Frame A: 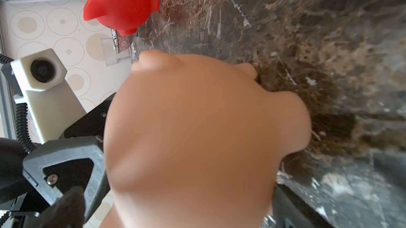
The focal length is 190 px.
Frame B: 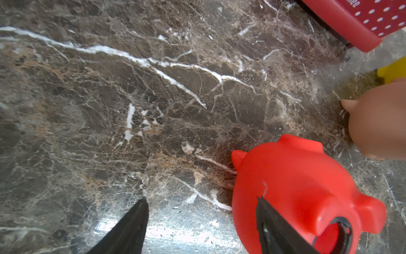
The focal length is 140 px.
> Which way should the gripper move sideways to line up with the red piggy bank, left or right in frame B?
right
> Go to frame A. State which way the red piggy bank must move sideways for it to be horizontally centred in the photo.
right
